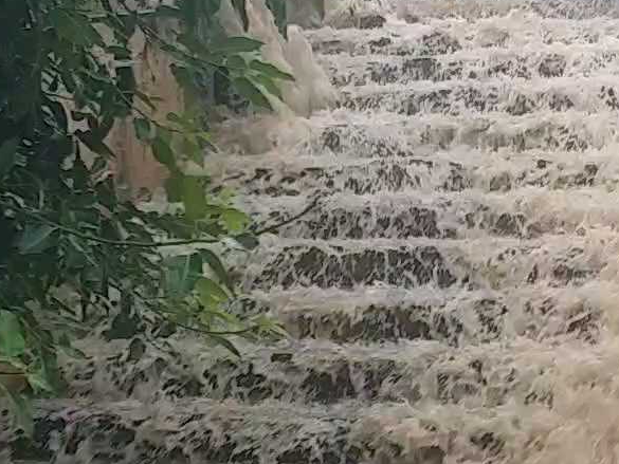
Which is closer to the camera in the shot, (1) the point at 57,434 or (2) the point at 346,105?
(1) the point at 57,434

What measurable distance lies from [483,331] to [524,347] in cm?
21

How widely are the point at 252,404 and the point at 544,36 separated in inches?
134

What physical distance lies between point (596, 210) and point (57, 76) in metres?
2.68

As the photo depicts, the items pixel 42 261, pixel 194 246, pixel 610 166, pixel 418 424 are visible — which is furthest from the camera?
pixel 610 166

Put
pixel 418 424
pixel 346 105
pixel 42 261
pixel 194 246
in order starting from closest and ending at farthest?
pixel 42 261, pixel 194 246, pixel 418 424, pixel 346 105

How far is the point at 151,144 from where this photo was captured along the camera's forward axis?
348 cm

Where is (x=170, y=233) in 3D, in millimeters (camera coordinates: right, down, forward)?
(-323, 2, 3285)

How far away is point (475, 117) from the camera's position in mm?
6531

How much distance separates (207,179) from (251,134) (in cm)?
355

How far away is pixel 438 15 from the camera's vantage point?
8258 millimetres

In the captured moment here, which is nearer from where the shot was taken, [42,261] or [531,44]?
[42,261]

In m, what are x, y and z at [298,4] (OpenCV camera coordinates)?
(-0.06, -1.31, 8.00)

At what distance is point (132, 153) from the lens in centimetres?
661

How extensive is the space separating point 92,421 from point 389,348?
1.09m

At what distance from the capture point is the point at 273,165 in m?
6.47

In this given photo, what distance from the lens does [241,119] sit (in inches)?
273

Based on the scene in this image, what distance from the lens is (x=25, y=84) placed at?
3172mm

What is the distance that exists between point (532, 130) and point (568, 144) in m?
0.20

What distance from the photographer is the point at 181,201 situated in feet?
10.9

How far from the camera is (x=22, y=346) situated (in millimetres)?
2543

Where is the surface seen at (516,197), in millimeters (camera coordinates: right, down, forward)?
(863, -145, 5722)

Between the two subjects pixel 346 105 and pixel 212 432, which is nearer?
pixel 212 432
